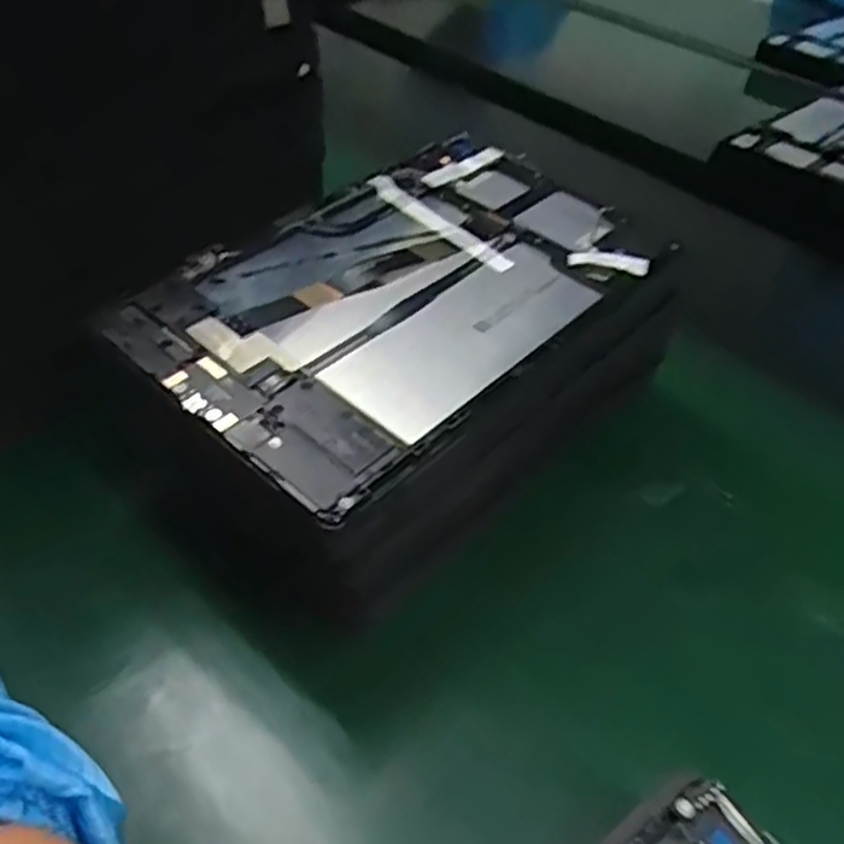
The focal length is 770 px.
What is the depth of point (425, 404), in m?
0.320
